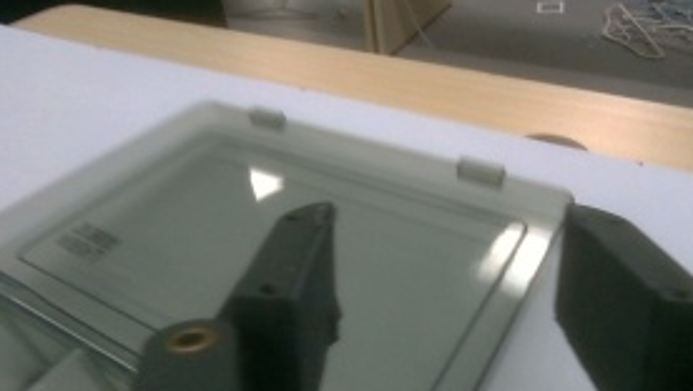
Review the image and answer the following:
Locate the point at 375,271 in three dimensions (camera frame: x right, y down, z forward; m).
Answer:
(0.012, 0.031, 0.220)

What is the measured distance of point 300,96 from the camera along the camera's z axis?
342 mm

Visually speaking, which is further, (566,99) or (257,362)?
(566,99)

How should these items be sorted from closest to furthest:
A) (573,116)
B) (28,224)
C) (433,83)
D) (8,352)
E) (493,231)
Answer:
(8,352) → (493,231) → (28,224) → (573,116) → (433,83)

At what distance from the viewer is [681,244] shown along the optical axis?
20.6 centimetres

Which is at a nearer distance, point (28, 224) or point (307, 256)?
point (307, 256)

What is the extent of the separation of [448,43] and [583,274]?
6.283 feet

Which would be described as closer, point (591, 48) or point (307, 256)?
point (307, 256)

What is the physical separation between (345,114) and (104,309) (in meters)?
0.16

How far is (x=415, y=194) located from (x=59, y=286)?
0.16 meters

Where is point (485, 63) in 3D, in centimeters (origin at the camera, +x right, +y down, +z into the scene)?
(45.9, -43.2, 176.2)

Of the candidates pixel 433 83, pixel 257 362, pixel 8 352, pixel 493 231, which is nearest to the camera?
pixel 257 362

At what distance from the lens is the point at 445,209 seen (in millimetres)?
243

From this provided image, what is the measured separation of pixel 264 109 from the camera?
0.33 m

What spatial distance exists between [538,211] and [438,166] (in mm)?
57

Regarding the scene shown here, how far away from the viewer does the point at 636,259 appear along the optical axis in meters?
0.07

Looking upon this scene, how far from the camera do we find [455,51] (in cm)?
184.7

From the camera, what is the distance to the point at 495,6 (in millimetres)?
2097

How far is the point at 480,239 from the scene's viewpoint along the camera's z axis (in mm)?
226

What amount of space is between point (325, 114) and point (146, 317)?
0.509 ft

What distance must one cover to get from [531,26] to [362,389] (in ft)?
6.58

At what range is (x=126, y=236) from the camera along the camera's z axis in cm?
25.9

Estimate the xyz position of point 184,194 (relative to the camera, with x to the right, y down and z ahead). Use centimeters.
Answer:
(-8.0, 0.0, 27.9)
